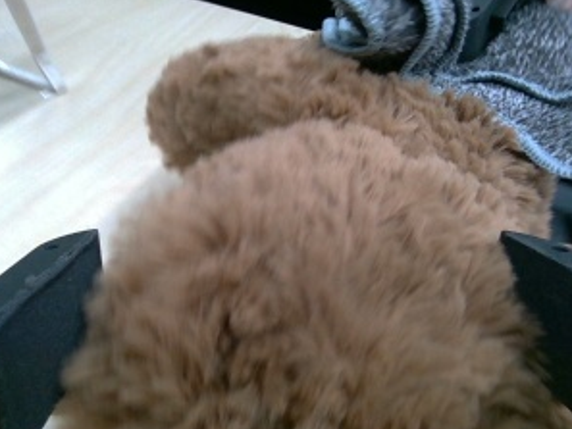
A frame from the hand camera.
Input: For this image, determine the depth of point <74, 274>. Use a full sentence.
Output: Along the camera's viewing axis, point <74, 274> is 7.1 cm out.
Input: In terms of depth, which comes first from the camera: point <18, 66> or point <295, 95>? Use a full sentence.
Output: Of point <18, 66> and point <295, 95>, the camera is closer to point <295, 95>.
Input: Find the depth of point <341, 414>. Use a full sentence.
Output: Point <341, 414> lies at roughly 6.3 cm from the camera.
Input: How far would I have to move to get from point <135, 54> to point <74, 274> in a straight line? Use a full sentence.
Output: distance from point <135, 54> to point <74, 274> is roughly 35.2 cm
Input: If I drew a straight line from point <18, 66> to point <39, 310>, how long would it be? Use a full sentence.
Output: Going straight from point <18, 66> to point <39, 310> covers 32.8 cm.
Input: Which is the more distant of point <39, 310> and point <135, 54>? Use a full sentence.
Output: Ranking point <39, 310> and point <135, 54> by depth, the farther comes out as point <135, 54>.
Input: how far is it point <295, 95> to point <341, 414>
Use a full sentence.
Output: The real-world distance between point <295, 95> and point <341, 414> is approximately 10.5 cm.
